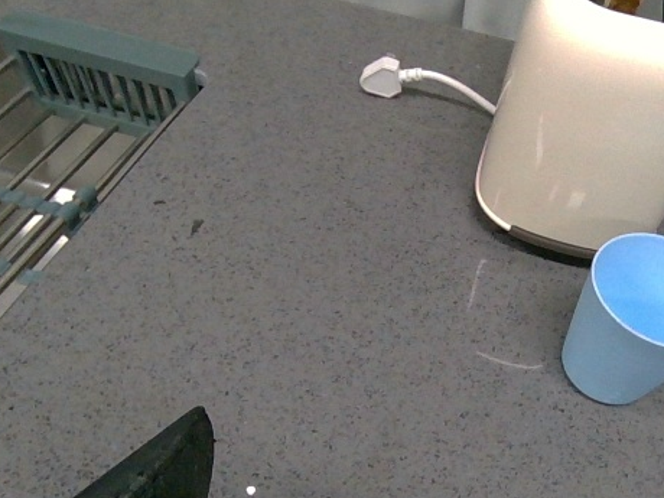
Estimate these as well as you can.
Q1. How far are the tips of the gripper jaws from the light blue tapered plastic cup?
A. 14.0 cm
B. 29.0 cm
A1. B

